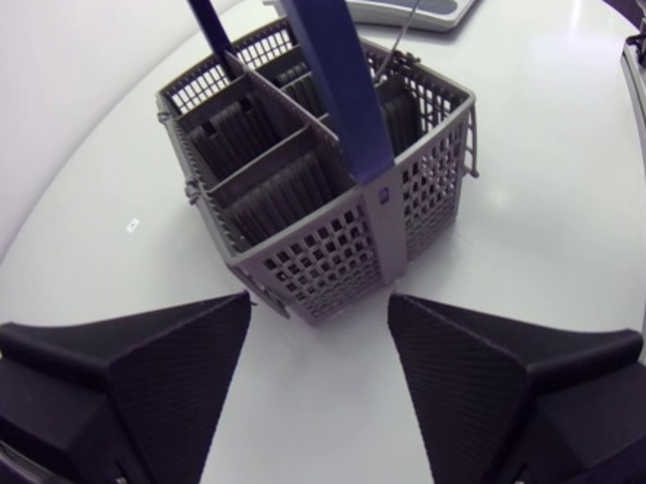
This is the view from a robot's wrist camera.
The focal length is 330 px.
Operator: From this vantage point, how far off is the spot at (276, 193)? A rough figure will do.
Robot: 21cm
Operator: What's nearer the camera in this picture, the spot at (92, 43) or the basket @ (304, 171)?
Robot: The basket @ (304, 171)
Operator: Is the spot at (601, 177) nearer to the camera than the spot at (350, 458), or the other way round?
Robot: The spot at (350, 458)
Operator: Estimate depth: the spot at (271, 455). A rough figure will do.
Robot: 20cm
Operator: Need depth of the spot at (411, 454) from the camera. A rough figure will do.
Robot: 18cm
